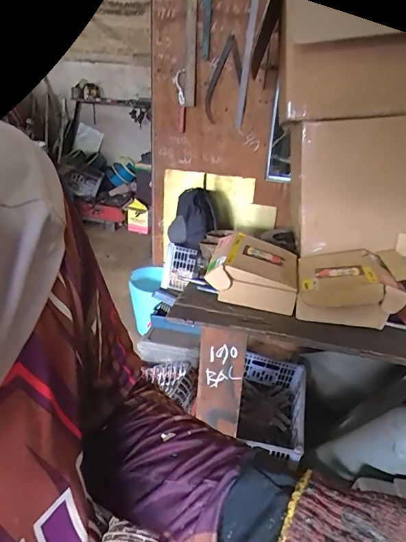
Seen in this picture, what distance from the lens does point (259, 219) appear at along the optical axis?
1.906m

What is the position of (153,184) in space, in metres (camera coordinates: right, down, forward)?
(-0.260, -0.450, 2.003)

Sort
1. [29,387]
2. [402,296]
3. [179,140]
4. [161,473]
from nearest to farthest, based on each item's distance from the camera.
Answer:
[29,387], [161,473], [402,296], [179,140]

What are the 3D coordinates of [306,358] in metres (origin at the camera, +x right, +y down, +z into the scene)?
(0.460, 0.387, 1.696)

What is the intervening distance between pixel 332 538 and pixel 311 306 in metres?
0.766

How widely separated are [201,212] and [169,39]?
0.717 meters

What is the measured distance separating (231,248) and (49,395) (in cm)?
92.1

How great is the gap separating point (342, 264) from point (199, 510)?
969 millimetres

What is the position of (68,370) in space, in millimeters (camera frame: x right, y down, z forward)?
(-76, 56, 216)

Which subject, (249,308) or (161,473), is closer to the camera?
(161,473)

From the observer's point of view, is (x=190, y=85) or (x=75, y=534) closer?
(x=75, y=534)

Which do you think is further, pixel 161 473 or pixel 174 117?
pixel 174 117

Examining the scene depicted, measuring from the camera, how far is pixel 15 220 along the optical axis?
195 millimetres

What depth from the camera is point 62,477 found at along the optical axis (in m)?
0.194

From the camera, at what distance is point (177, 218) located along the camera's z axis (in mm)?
1676

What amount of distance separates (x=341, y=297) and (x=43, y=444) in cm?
86.5

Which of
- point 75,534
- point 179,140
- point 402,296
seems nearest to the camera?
point 75,534

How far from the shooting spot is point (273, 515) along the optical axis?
22.7 centimetres

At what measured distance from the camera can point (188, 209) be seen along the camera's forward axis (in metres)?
1.661

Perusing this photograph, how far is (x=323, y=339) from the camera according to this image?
900 mm

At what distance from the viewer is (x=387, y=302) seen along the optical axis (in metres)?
0.892

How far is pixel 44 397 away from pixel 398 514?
20.6 centimetres

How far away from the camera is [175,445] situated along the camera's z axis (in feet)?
0.920
